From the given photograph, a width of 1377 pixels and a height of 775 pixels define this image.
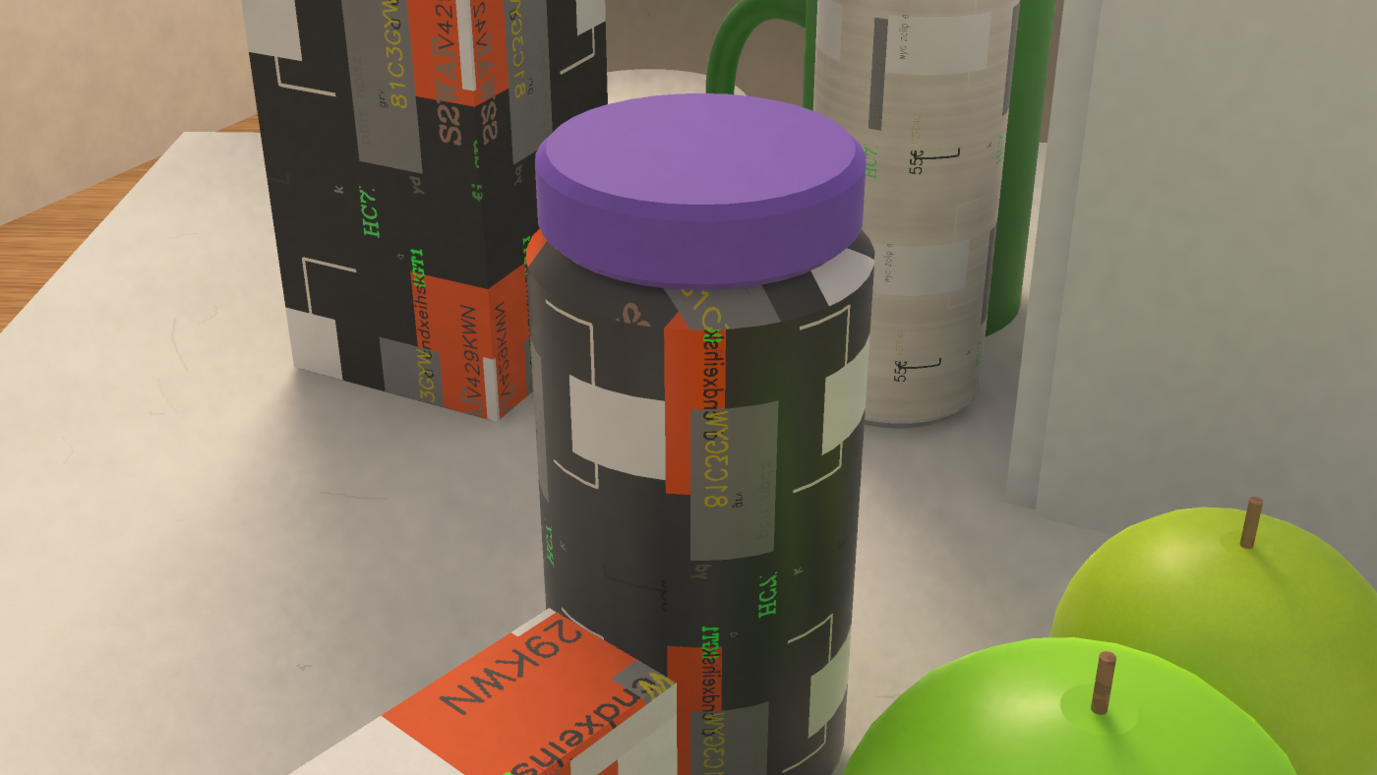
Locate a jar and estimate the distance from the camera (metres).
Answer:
[707, 409], 0.260 metres

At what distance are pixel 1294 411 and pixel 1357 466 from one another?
20 millimetres

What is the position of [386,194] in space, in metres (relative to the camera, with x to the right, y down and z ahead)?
(-0.085, -0.054, 0.436)

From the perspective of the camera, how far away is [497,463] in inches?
17.22

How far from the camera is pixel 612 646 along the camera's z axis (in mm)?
248

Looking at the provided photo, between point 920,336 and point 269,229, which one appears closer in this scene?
point 920,336

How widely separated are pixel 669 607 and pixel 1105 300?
0.508 ft

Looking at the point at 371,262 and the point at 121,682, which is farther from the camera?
the point at 371,262

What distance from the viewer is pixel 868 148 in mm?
411

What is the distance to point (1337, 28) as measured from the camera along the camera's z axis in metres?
0.328

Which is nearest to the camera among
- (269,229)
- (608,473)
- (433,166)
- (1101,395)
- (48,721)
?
(608,473)

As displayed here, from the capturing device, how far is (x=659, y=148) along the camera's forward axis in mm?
268

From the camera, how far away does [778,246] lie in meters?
0.251

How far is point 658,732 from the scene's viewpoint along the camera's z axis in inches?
9.54

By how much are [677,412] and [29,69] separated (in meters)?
2.812

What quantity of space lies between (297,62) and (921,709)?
10.66 inches

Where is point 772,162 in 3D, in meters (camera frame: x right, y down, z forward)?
(0.014, -0.038, 0.262)

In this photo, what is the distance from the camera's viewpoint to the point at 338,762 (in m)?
0.225
